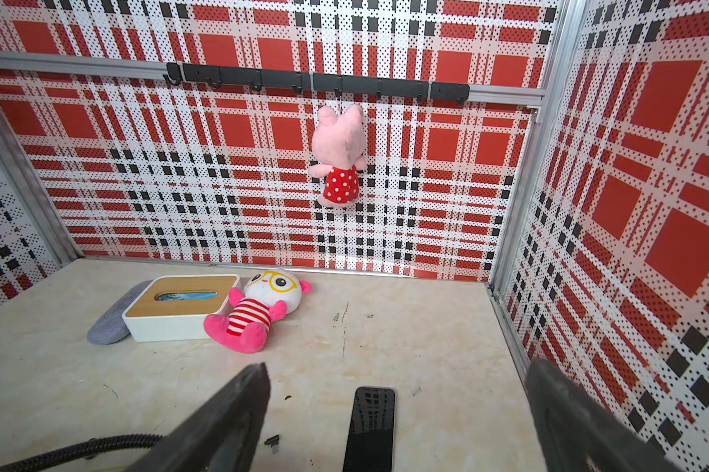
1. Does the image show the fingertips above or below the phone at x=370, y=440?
Above
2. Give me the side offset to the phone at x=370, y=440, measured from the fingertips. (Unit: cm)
Left 3.9 cm
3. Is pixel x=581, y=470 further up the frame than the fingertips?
No
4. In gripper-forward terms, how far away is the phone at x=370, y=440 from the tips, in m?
Approximately 0.185 m
